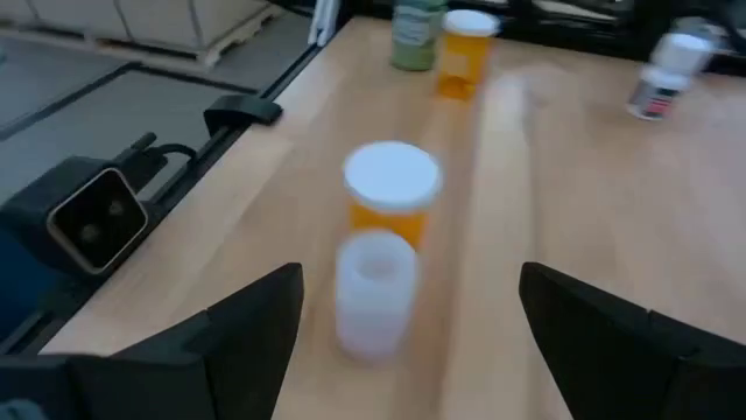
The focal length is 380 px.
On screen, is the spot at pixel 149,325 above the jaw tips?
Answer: no
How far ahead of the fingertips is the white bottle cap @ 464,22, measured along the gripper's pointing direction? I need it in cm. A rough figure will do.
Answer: 26 centimetres
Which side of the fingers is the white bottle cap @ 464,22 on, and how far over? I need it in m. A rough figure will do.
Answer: right: 0.06 metres
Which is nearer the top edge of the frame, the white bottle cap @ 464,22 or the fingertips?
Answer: the white bottle cap @ 464,22
